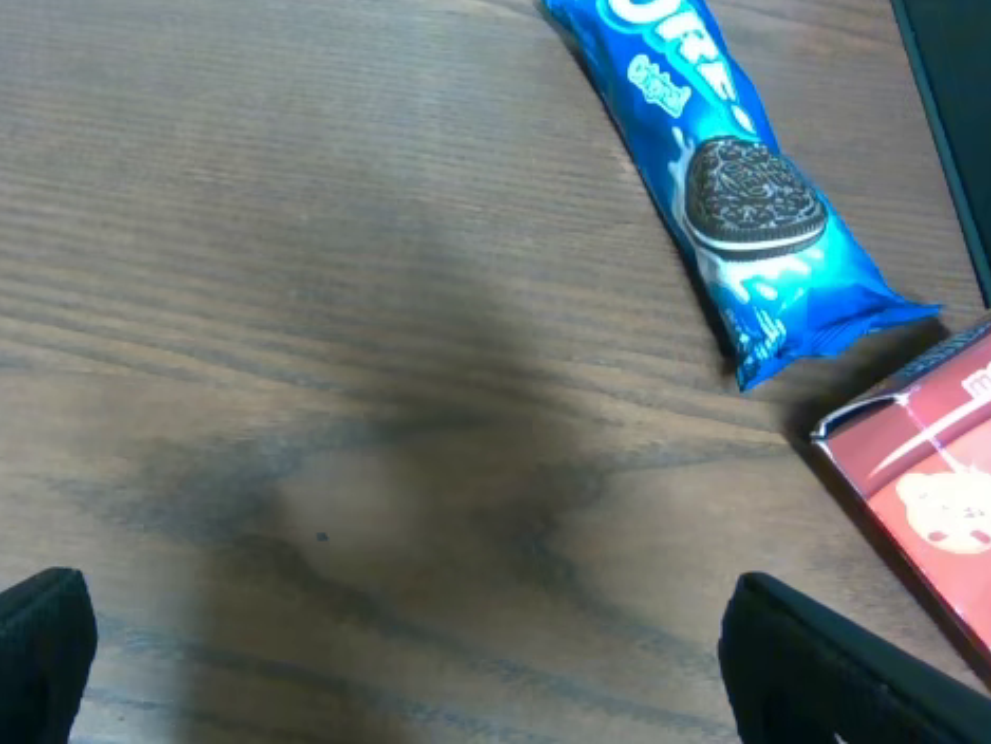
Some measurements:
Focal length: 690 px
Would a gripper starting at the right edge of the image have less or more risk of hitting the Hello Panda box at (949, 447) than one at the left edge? More.
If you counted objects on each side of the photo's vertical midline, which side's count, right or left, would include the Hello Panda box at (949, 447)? Right.
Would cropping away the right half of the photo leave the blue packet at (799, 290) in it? No.
